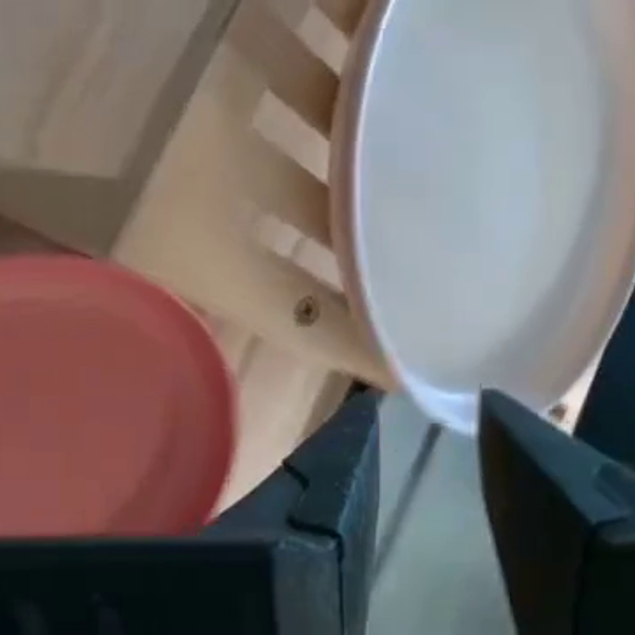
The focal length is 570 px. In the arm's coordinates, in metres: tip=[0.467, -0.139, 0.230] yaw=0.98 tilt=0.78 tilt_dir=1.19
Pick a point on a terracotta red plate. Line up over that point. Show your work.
Terracotta red plate: at (22, 394)
Going straight down, the gripper lands at: (79, 288)
Gap right in the image: about -0.025 m
Gap up in the image: about -0.049 m
Image right, in the arm's axes = (cos(yaw), sin(yaw)) = (cos(0.98), sin(0.98)) = (0.557, 0.830)
Image up, in the arm's axes = (-sin(yaw), cos(yaw)) = (-0.830, 0.557)
Move = gap right * image right + gap up * image up = -0.025 * (0.557, 0.830) + (-0.049) * (-0.830, 0.557) = (0.027, -0.048) m
New position = tip + move = (0.467, -0.139) + (0.027, -0.048) = (0.494, -0.187) m
Distance to move = sqrt(0.027^2 + (-0.048)^2) = 0.055 m
Lined up before moving (within 0.02 m)? 0.055 >= 0.02, so no
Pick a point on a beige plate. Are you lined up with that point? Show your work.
Beige plate: at (496, 150)
Going straight down, the gripper lands at: (79, 288)
Gap right in the image: about 0.098 m
Gap up in the image: about 0.056 m
Image right, in the arm's axes = (cos(yaw), sin(yaw)) = (cos(0.98), sin(0.98)) = (0.557, 0.830)
Image up, in the arm's axes = (-sin(yaw), cos(yaw)) = (-0.830, 0.557)
Move = gap right * image right + gap up * image up = 0.098 * (0.557, 0.830) + 0.056 * (-0.830, 0.557) = (0.008, 0.113) m
New position = tip + move = (0.467, -0.139) + (0.008, 0.113) = (0.475, -0.026) m
Distance to move = sqrt(0.008^2 + 0.113^2) = 0.113 m
Lined up (within 0.02 m)? 0.113 >= 0.02, so no
